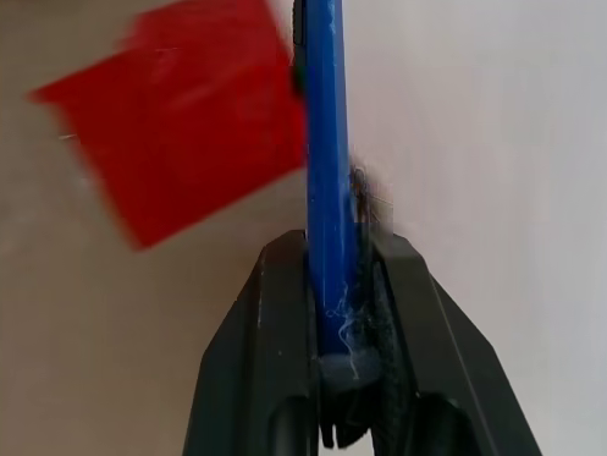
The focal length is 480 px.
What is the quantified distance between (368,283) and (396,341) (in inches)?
0.48

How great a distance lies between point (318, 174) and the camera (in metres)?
0.07

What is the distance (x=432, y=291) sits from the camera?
0.233ft

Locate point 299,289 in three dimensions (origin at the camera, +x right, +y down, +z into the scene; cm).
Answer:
(0.0, 0.9, 7.2)

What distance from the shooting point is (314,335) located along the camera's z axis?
0.07 metres

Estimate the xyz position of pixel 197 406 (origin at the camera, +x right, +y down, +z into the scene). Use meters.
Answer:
(-0.013, 0.022, 0.060)

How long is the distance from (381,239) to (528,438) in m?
0.04

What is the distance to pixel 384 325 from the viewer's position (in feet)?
0.23

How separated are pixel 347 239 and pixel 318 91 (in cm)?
2.4

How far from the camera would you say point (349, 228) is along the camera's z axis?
0.07 m

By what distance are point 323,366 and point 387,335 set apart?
1.0cm

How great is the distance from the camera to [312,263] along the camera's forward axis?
0.07m

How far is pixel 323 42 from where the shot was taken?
0.08m

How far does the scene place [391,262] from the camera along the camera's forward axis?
0.07 metres
